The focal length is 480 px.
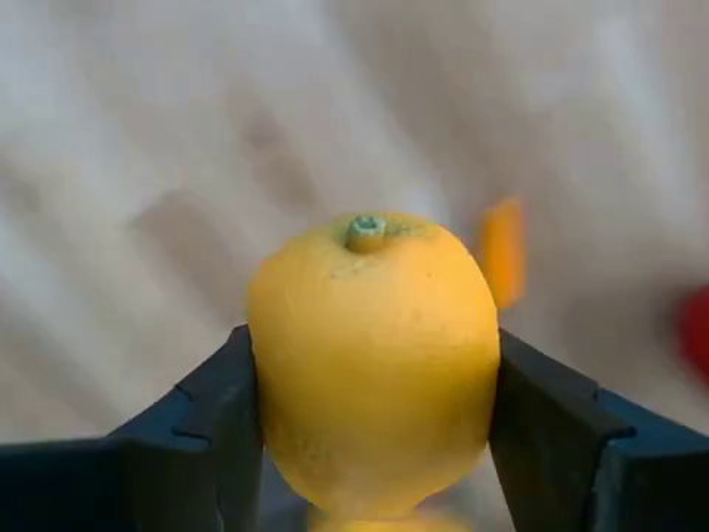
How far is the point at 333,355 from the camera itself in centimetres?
8.1

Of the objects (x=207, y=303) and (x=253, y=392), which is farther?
(x=207, y=303)

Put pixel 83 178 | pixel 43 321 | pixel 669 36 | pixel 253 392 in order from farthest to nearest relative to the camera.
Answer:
pixel 43 321
pixel 83 178
pixel 669 36
pixel 253 392

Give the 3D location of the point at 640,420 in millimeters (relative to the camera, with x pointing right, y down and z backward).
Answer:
(39, 21, -66)

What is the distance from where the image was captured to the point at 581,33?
197 millimetres

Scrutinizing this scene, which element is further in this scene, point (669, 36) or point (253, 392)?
point (669, 36)

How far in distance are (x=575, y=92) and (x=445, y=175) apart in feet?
0.208

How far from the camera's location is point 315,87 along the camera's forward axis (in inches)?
8.14

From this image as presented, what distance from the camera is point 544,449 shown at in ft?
0.245

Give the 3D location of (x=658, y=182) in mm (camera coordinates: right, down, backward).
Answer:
(137, -38, -219)

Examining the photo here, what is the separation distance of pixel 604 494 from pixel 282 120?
0.189m

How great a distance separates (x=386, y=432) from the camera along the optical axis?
0.274ft

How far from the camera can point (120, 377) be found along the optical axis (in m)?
0.268

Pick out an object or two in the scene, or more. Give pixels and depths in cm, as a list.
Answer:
- yellow lemon (372,355): 8.1 cm

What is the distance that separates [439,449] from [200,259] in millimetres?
181

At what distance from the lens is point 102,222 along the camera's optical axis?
0.763ft

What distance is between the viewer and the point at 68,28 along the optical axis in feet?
0.653

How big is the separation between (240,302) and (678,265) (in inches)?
8.55
